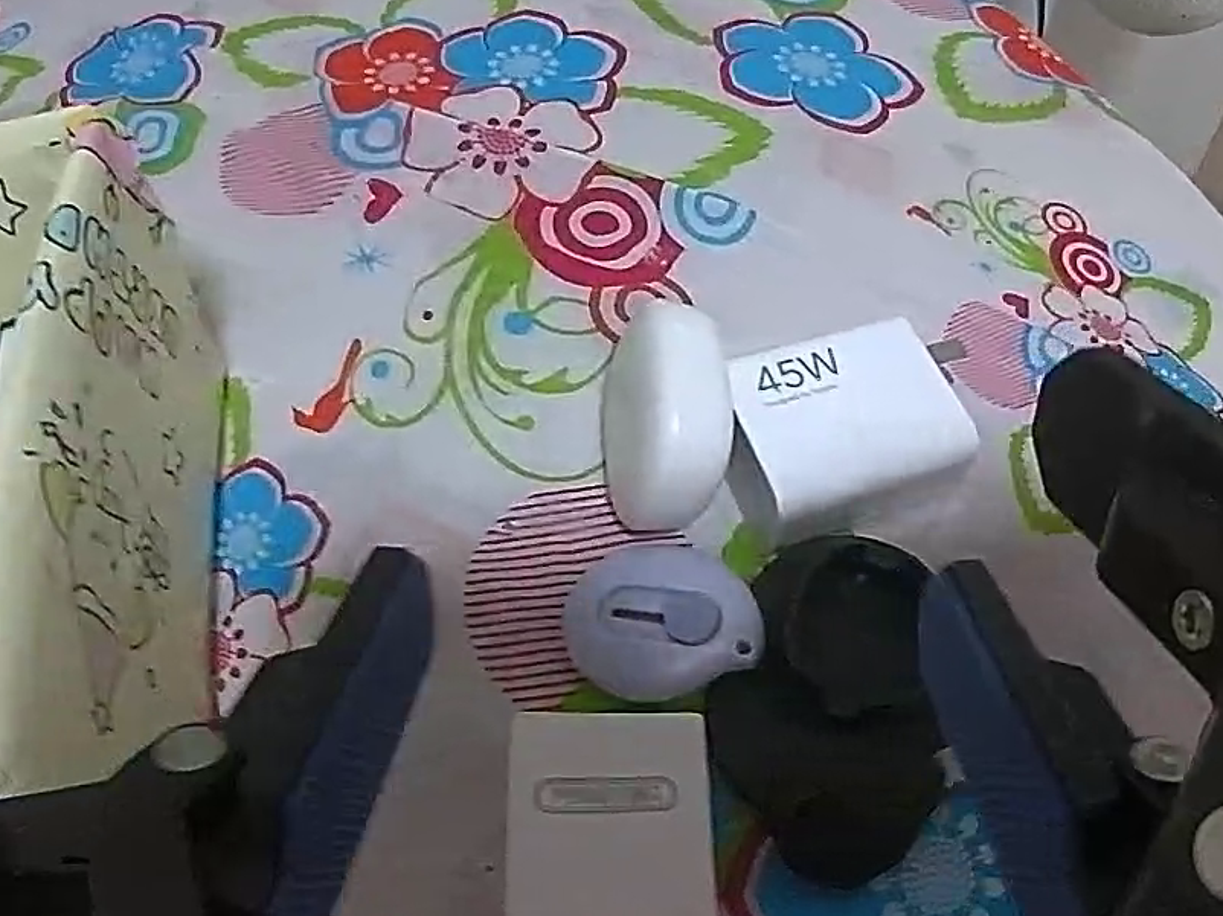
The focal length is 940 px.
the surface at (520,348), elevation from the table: 0.000 m
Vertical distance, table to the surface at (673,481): 0.029 m
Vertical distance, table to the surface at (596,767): 0.024 m
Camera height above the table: 0.205 m
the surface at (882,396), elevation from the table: 0.026 m
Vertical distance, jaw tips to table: 0.083 m
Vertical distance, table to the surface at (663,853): 0.024 m
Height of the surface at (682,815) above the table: 0.023 m
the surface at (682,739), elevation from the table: 0.023 m
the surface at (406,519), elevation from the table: 0.000 m
